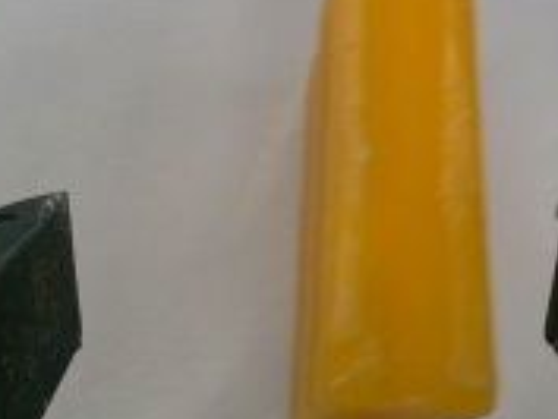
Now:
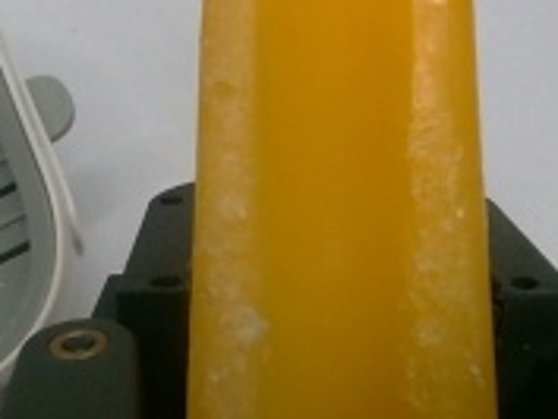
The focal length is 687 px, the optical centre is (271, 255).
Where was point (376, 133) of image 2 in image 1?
moved
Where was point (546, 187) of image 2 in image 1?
[187, 53]
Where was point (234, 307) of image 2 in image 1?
moved
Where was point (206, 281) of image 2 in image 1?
moved
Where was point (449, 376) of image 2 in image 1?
moved
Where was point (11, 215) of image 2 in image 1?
out of view
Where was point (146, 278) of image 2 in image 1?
on the gripper
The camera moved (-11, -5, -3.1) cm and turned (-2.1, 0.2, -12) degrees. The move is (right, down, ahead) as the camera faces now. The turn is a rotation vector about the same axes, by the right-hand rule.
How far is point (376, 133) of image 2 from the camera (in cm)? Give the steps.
In image 1: it moved, so can't triangulate
Depth ≈ 7.6 cm
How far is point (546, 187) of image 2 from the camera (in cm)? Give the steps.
In image 1: (187, 53)
Lens distortion: small
Without the rotation = (187, 53) rotated by (2.1, -0.2, 12) degrees = (231, 12)
Parallax in x = 231 − 546 = -315 px
Pixels from centre = 231 − 271 = -40 px
Depth = (focal length × move right − pixels from centre × move ahead) ÷ parallax = (687 × (-11) − (-40) × (-3.1)) ÷ (-315) = (-7557 − 124) ÷ (-315) = -7681 ÷ (-315) = 24.4 cm
